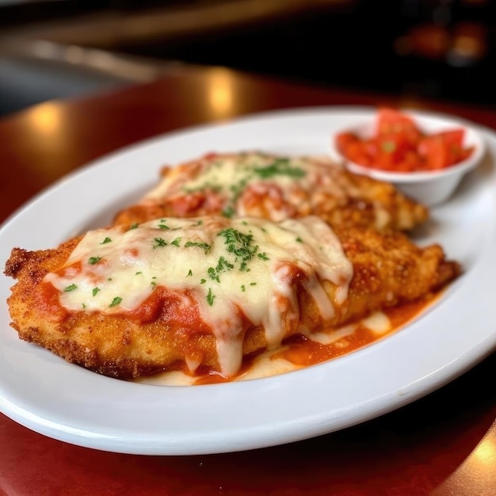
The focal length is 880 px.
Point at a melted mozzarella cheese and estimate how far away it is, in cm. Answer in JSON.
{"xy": [209, 272], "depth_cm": 33.9}
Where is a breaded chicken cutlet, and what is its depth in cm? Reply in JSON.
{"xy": [207, 289], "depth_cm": 33.3}
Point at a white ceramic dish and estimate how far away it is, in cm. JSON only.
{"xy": [421, 181], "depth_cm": 46.4}
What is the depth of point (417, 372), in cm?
31.4
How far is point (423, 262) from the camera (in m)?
0.390
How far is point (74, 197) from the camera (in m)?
0.457
